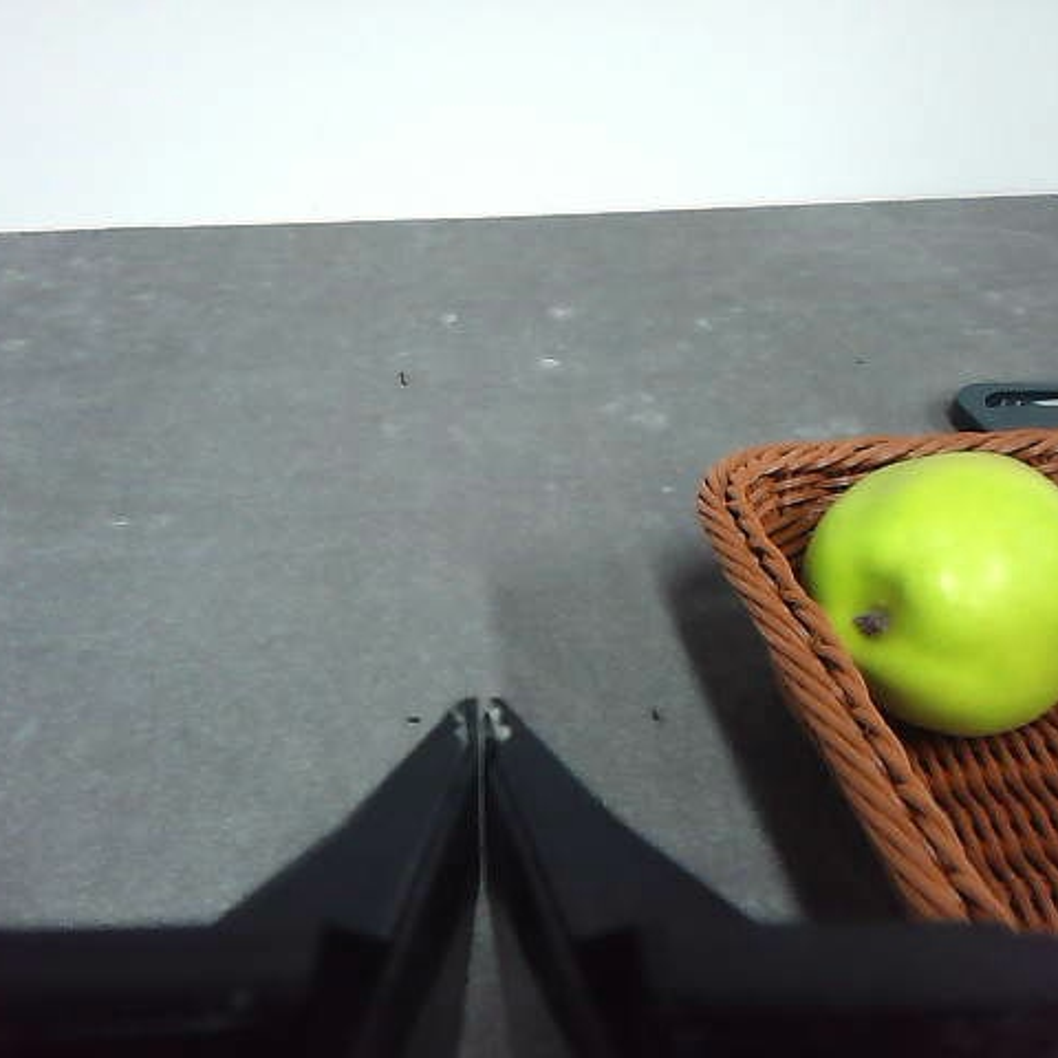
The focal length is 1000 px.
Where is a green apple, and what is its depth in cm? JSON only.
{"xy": [953, 567], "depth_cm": 23.6}
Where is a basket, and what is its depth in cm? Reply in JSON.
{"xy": [1030, 827], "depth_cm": 24.7}
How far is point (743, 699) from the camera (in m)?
0.306
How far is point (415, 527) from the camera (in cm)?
39.0
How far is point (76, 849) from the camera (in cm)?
26.2
